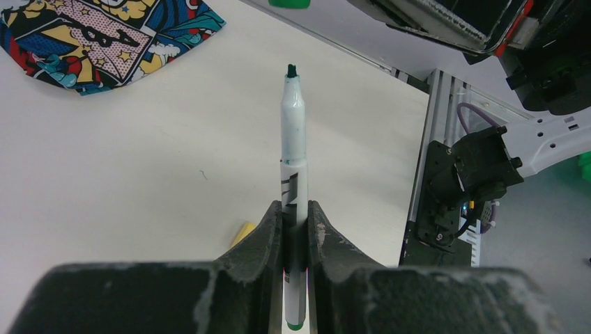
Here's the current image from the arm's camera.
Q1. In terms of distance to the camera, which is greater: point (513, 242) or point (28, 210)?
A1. Point (513, 242) lies farther out.

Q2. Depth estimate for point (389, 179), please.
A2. 0.497 m.

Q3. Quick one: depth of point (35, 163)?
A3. It's 0.367 m away.

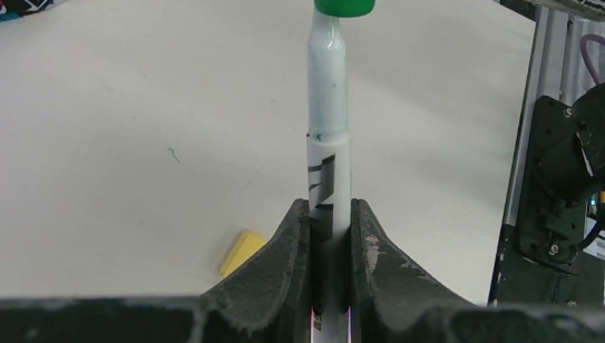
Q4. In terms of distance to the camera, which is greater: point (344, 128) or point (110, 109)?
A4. Point (110, 109) lies farther out.

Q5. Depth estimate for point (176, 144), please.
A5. 0.425 m.

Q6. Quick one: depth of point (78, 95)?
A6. It's 0.424 m away.

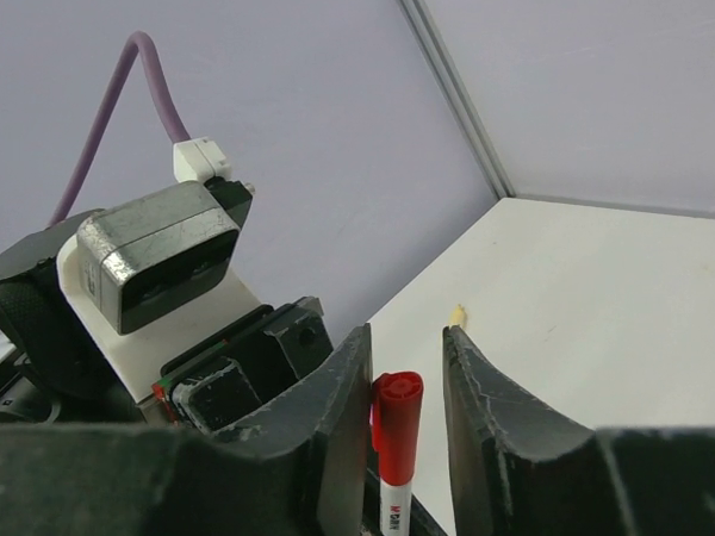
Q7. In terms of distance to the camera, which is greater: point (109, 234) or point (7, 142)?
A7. Point (7, 142) lies farther out.

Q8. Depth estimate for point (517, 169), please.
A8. 0.922 m.

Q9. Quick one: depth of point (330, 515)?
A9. It's 0.075 m away.

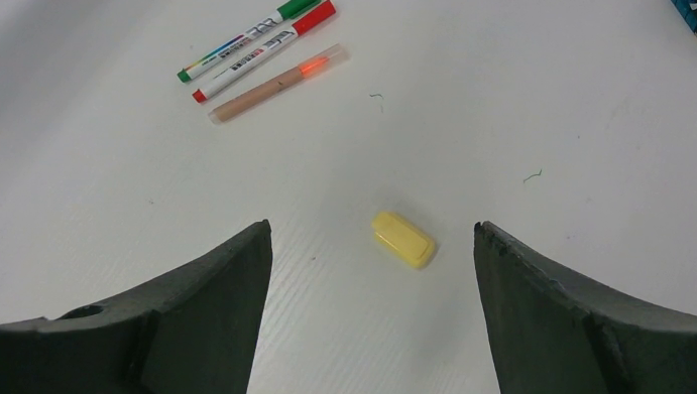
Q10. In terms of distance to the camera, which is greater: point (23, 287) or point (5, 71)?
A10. Point (5, 71) lies farther out.

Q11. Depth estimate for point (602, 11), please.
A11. 0.346 m.

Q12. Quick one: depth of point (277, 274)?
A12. It's 0.315 m away.

